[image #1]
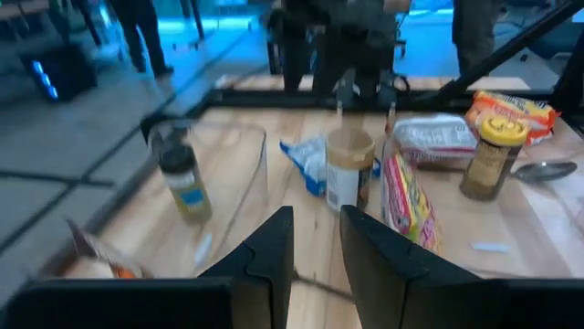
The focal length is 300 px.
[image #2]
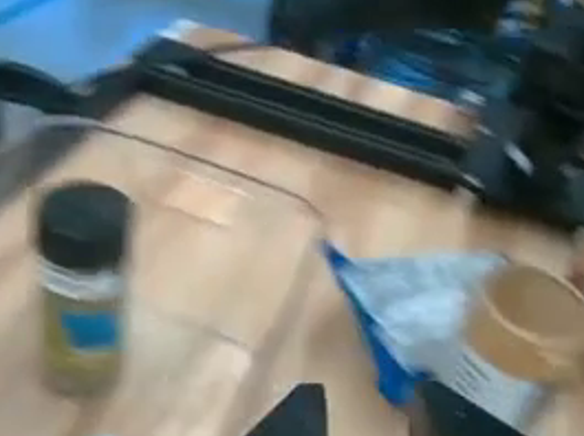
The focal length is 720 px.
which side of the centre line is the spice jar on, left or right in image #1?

right

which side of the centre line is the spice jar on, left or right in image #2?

left

